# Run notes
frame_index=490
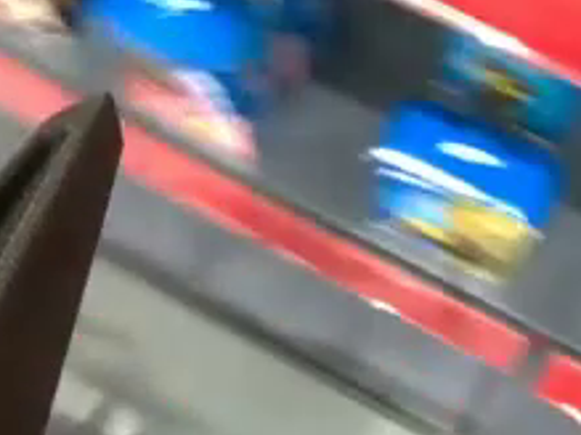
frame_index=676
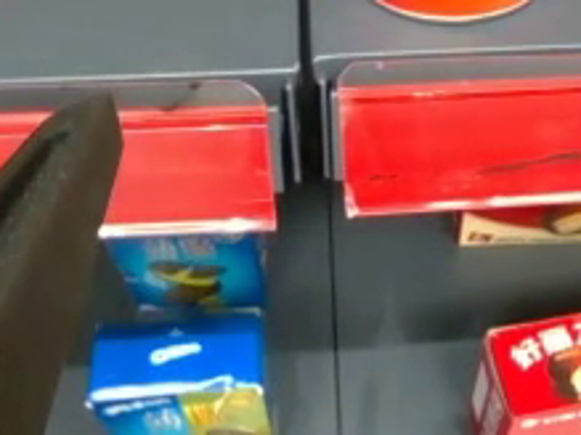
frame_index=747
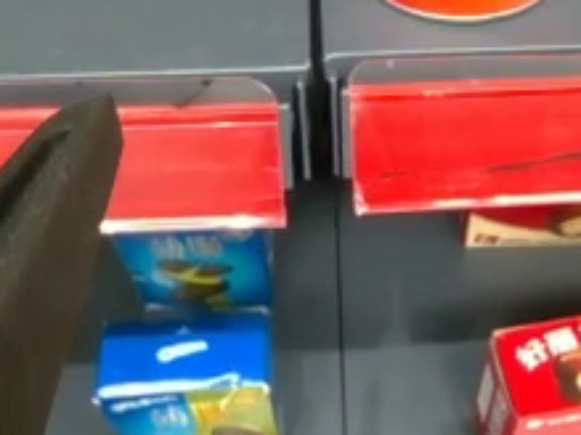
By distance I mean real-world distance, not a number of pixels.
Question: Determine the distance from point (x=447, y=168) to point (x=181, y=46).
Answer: 8.1 cm.

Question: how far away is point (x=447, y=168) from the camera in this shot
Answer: 23.8 cm.

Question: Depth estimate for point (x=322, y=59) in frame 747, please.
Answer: 23.9 cm.

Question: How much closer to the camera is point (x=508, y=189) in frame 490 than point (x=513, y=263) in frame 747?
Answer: 15.6 cm.

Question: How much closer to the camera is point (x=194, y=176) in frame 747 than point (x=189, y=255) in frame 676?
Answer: 26.0 cm.

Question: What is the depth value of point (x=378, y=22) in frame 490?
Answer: 54.4 cm.

